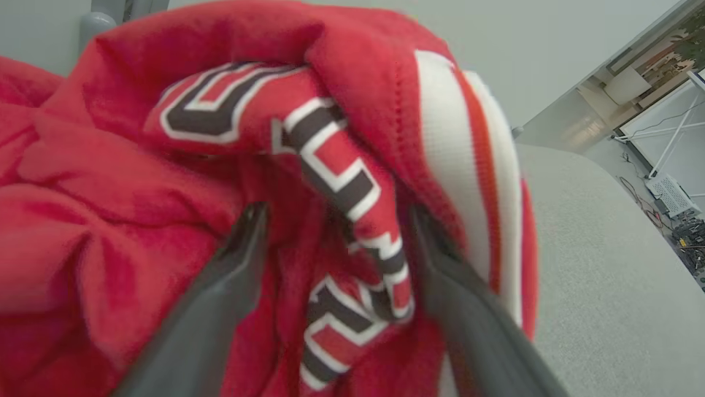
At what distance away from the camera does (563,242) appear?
426mm

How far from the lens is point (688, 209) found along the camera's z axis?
2598mm

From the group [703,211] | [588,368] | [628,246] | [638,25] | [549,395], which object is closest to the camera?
[549,395]

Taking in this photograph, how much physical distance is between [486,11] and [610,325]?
508 mm

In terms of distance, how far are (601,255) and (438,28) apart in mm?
419

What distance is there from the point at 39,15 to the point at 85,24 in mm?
46

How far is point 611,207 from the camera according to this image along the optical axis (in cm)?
63.5

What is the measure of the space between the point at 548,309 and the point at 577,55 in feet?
2.47

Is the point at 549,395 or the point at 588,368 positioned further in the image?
the point at 588,368

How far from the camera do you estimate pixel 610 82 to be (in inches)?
153.08

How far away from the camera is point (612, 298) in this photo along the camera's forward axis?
1.352ft

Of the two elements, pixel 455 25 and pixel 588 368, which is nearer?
pixel 588 368

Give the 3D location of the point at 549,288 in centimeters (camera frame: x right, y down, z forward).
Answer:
(17.8, 8.2, 34.0)

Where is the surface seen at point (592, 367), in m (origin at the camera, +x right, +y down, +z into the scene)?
(0.197, 0.139, 0.308)

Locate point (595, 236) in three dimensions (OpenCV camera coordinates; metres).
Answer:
(0.324, 0.050, 0.500)

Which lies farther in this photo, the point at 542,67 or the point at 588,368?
the point at 542,67

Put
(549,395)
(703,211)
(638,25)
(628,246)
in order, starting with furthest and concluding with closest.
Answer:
1. (703,211)
2. (638,25)
3. (628,246)
4. (549,395)

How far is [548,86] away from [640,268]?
1.800 feet

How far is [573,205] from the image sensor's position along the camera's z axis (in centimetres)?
52.8

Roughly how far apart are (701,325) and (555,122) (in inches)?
90.06

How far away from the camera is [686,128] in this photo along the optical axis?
112.88 inches

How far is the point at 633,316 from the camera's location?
1.376ft

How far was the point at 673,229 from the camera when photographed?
2.50 meters
